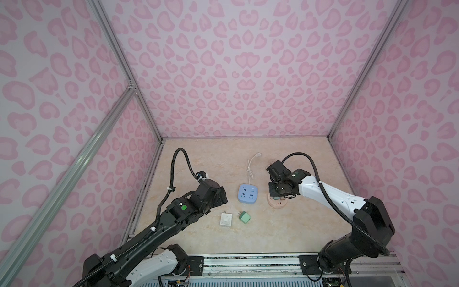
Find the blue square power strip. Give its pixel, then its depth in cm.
(248, 193), 93.5 cm
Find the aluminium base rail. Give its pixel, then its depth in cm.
(260, 267), 75.9 cm
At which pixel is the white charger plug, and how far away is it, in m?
(225, 218), 0.853 m
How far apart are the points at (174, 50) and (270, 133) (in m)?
0.758
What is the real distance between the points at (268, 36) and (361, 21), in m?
0.389
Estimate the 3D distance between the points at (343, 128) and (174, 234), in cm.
112.6
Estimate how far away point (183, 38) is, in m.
0.815
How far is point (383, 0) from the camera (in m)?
0.715
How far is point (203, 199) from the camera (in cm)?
56.4
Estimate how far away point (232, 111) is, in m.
1.112
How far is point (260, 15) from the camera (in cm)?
75.9
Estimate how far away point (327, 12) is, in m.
0.745
